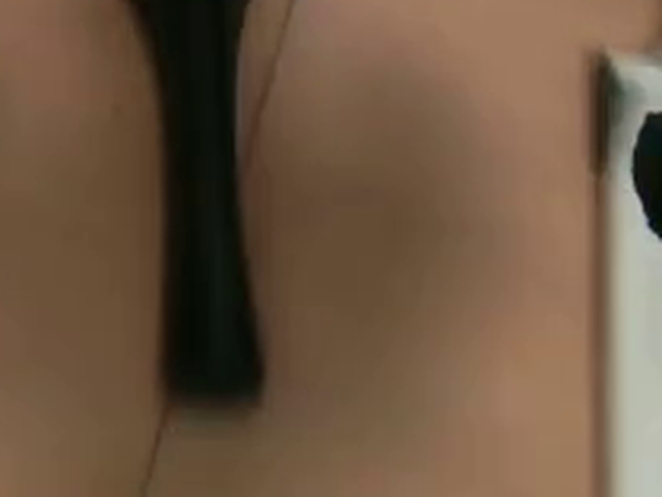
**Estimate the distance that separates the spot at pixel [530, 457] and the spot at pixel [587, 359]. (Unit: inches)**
1.0

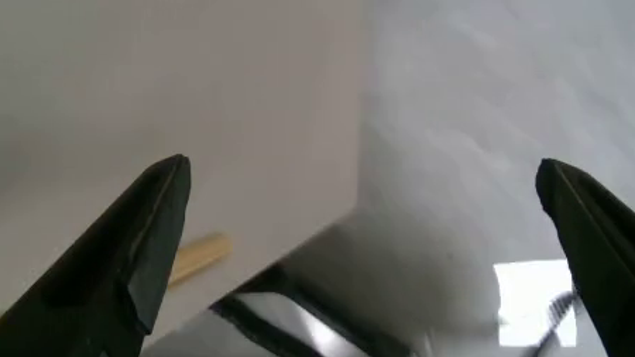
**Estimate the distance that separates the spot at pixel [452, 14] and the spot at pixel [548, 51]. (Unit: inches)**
5.6

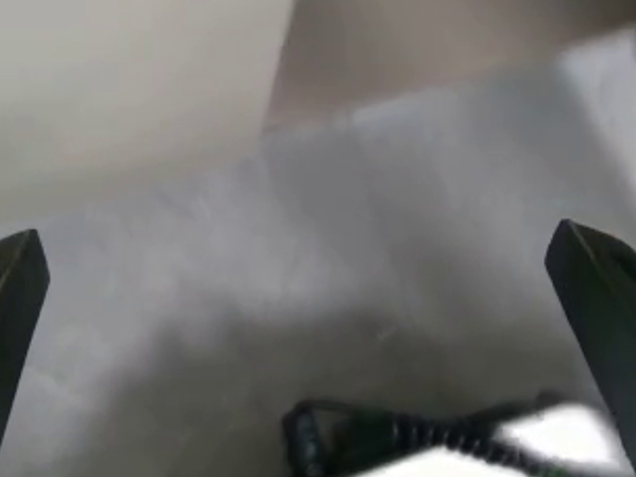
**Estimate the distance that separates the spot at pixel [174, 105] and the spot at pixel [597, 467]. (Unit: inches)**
14.3

